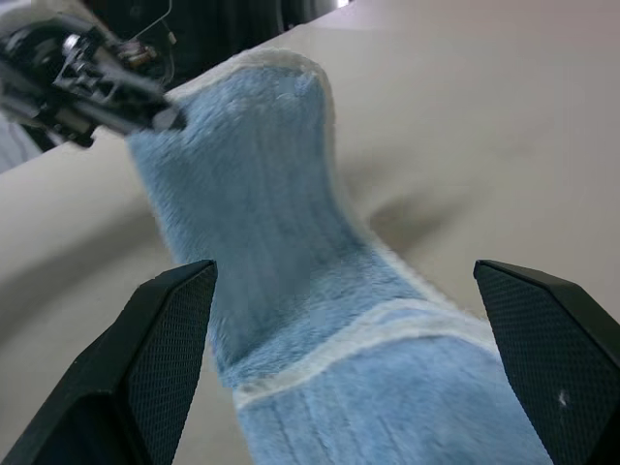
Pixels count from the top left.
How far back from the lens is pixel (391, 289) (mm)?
That's 198 mm.
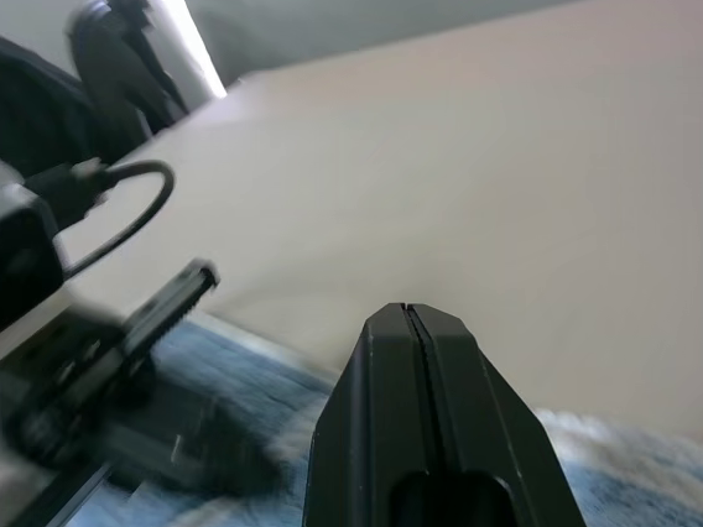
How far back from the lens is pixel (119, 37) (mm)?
That's 845 mm.
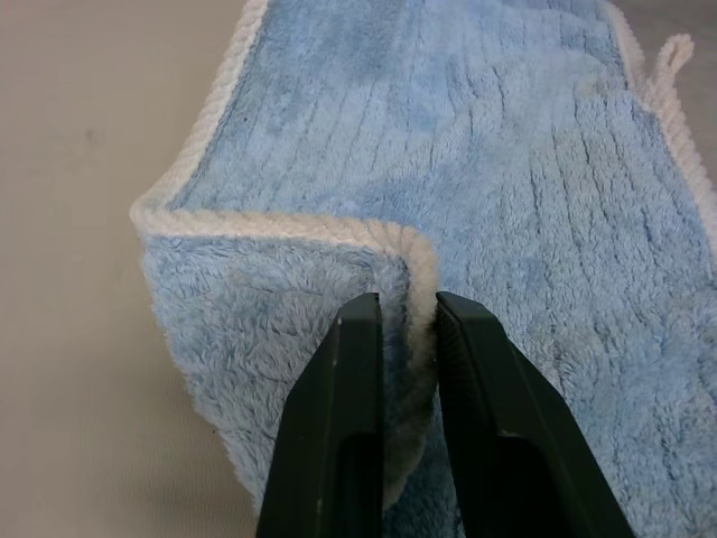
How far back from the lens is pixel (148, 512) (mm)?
That's 102 mm.
